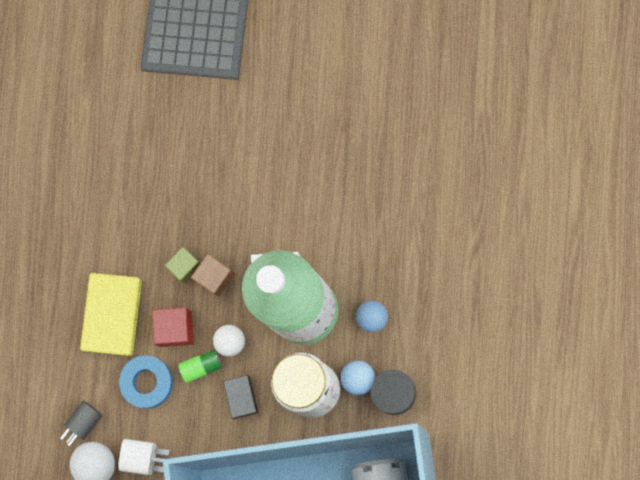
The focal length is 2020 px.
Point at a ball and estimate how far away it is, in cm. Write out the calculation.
Pixel: (92, 462)
Edge pixels: (70, 461), (113, 461)
Size in pixels = 113 - 70 = 43 px
True size ≈ 5.4 cm
Depth = focal length × true size / size in pixels = 2020 × 5.4 / 43 = 253.7 cm
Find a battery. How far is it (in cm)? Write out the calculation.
Pixel: (200, 365)
Edge pixels: (181, 373), (219, 358)
Size in pixels = √((219 - 181)² + (373 - 358)²) = 41 px
True size ≈ 5.2 cm
Depth = focal length × true size / size in pixels = 2020 × 5.2 / 41 = 256.2 cm
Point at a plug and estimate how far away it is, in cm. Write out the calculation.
Pixel: (82, 422)
Edge pixels: (69, 417), (89, 432)
Size in pixels = √((89 - 69)² + (432 - 417)²) = 25 px
True size ≈ 3.2 cm
Depth = focal length × true size / size in pixels = 2020 × 3.2 / 25 = 258.6 cm
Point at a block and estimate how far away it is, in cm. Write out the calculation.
Pixel: (213, 275)
Edge pixels: (199, 265), (226, 285)
Size in pixels = √((226 - 199)² + (285 - 265)²) = 34 px
True size ≈ 4.3 cm
Depth = focal length × true size / size in pixels = 2020 × 4.3 / 34 = 255.5 cm
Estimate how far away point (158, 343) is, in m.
2.552
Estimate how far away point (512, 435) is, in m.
2.526
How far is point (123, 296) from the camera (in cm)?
258.3
